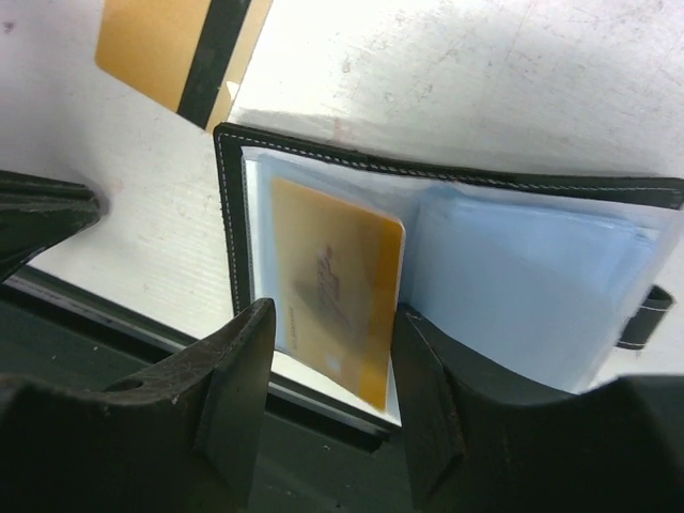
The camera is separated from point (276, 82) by 0.15 meters.
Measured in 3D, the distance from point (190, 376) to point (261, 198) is 0.09 meters.
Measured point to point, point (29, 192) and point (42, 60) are 0.05 meters apart.
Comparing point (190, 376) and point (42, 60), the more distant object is point (42, 60).
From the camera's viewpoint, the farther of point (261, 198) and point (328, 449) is point (328, 449).
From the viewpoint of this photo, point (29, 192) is 0.16 meters away.
